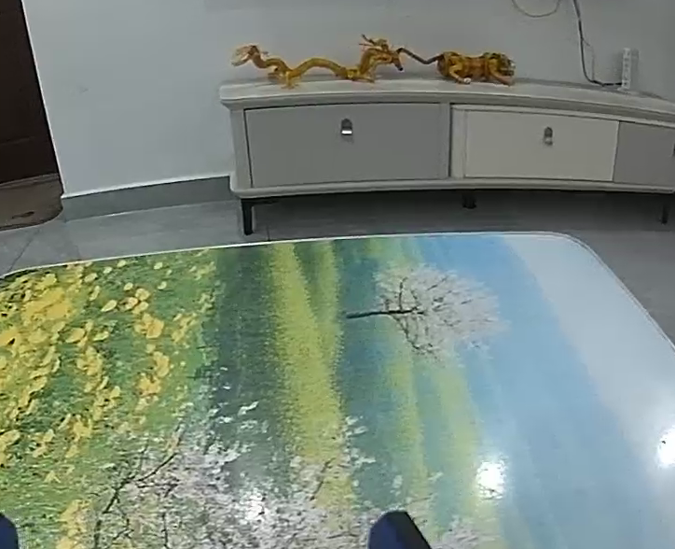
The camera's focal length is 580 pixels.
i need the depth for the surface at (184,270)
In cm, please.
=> Close to 48.5 cm.
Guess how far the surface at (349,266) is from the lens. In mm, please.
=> 488 mm.
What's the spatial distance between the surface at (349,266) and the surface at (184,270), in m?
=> Around 0.143 m.
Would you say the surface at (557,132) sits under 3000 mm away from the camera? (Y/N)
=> Y
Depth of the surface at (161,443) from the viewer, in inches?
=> That's 12.0 in.
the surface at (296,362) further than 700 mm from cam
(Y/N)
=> N
